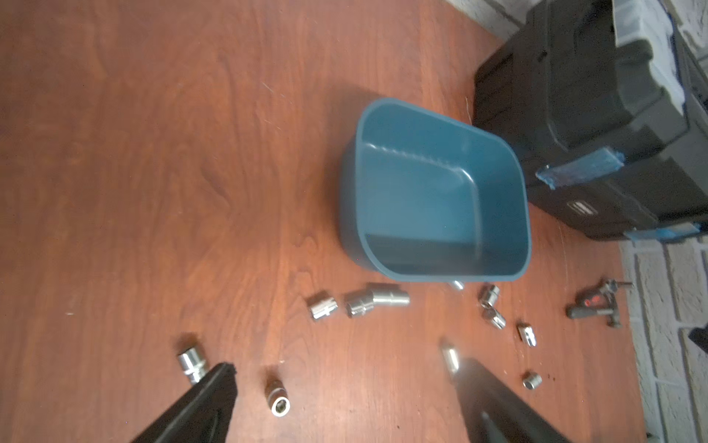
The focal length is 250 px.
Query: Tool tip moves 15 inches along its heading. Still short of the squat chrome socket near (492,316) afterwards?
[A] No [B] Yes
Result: [A]
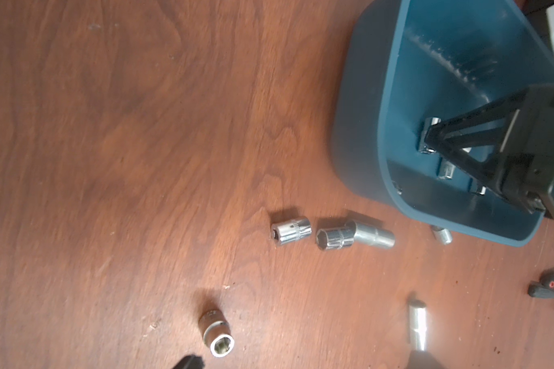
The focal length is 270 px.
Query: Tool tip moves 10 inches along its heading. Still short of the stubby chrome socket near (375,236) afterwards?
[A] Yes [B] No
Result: [B]
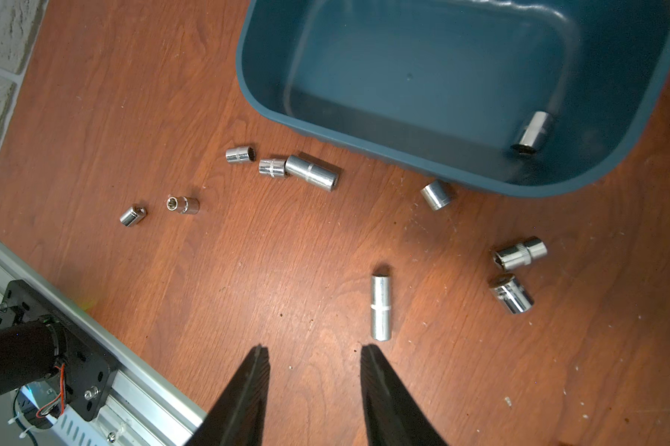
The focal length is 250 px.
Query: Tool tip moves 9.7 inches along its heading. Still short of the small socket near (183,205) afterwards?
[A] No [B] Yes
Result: [A]
